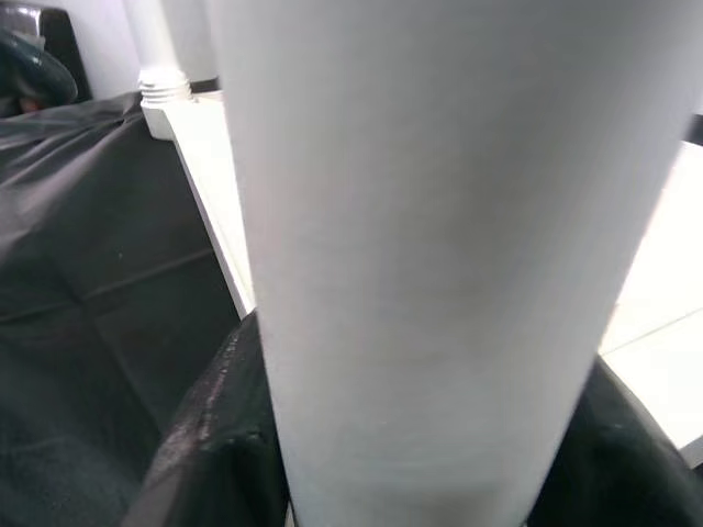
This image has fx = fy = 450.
Input: distance from the spot at pixel [312, 78] to the leg near [439, 220]? Give it in cm. Use a full sentence.
Output: Going straight from the spot at pixel [312, 78] to the leg near [439, 220] covers 2.0cm.
Input: So how far away from us is the leg near [439, 220] in this picture? Give it in cm. Use a full sentence.
Output: Measured from the camera, the leg near [439, 220] is 4.8cm away.
Input: Compute the depth of the spot at pixel [312, 78] in camera coordinates. Give it in cm. Use a full sentence.
Output: The range from the camera to the spot at pixel [312, 78] is 4.4cm.
